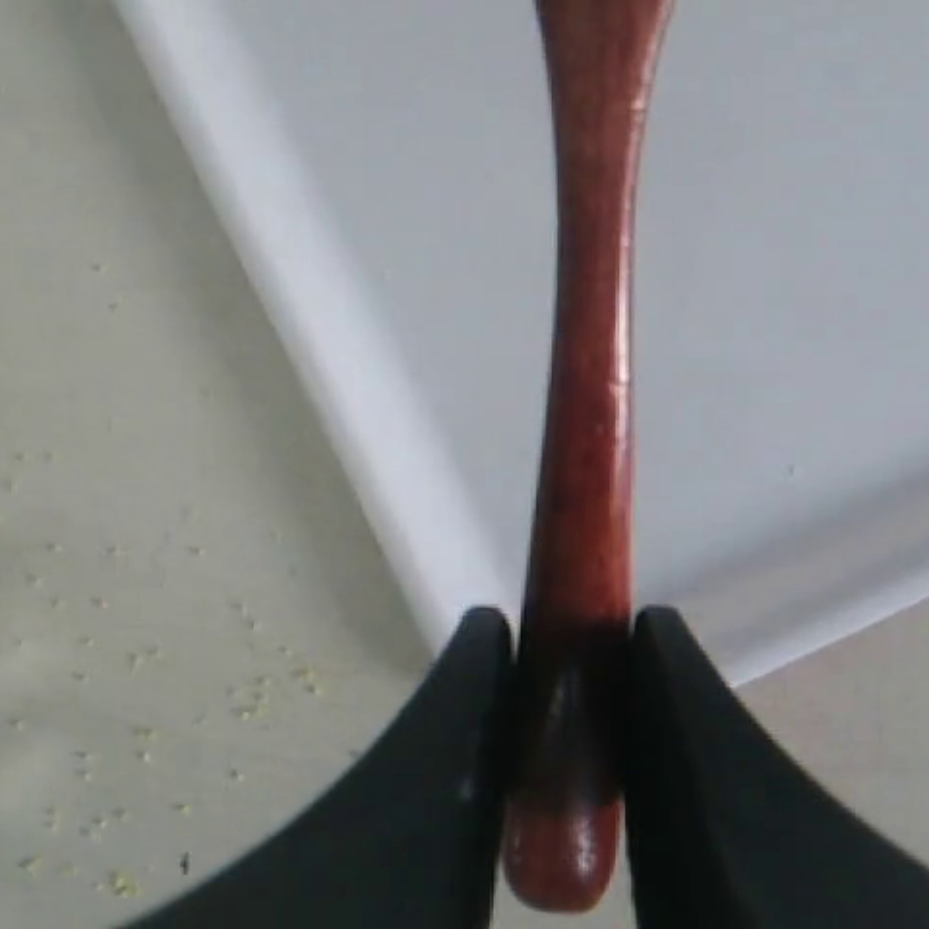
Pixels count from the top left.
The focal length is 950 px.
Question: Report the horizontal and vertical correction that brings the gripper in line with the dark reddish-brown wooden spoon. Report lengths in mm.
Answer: right 4, then up 74

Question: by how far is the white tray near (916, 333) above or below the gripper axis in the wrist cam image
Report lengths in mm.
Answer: up 22

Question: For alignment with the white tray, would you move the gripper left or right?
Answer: right

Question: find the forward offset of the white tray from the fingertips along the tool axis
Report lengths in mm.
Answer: 83

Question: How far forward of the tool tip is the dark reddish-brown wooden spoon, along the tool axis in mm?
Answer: 12

